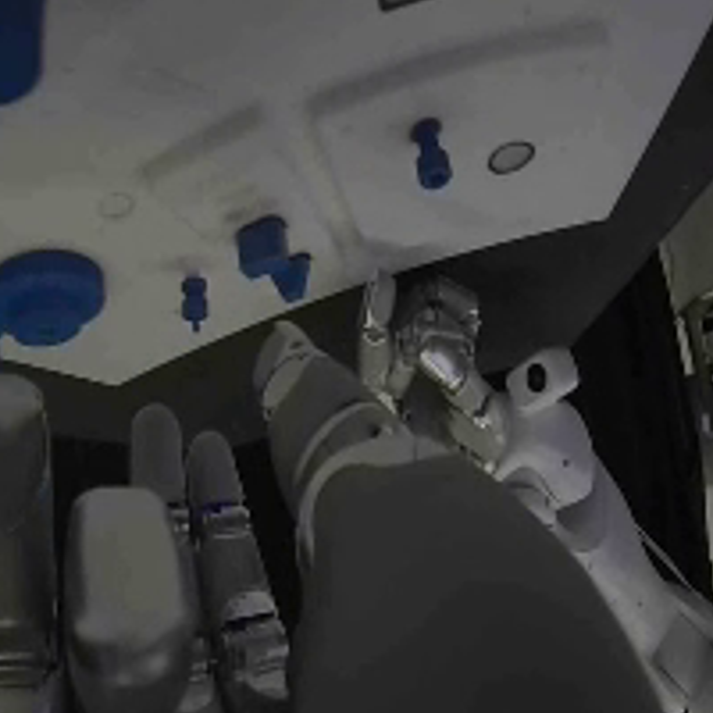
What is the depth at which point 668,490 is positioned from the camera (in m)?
1.318

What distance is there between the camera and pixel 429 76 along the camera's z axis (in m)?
0.168

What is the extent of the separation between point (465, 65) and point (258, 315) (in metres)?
0.204

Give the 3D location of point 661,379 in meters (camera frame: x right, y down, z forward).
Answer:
(0.962, 0.004, 1.367)

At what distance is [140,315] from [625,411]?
4.722 feet

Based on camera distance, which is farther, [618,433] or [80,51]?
[618,433]

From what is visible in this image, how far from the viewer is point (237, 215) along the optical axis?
0.701 feet

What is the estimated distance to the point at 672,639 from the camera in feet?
1.392

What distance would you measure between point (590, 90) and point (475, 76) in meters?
0.052

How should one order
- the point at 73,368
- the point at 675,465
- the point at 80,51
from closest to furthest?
the point at 80,51 < the point at 73,368 < the point at 675,465

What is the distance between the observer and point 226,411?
1.711ft

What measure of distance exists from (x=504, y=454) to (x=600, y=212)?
15.7 cm

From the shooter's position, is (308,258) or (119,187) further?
(308,258)

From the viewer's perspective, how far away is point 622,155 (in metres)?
0.239

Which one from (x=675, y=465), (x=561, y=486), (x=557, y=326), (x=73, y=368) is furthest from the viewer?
(x=675, y=465)

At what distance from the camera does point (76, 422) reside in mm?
400

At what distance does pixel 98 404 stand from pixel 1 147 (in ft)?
0.936

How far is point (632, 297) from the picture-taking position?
1372 millimetres

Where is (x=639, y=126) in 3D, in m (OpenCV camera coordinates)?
(0.139, -0.101, 0.217)

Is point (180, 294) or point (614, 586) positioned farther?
point (614, 586)

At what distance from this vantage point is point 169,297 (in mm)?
270

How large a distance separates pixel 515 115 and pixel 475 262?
6.03 inches

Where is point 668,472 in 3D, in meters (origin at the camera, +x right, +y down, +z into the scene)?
(0.995, 0.234, 1.327)
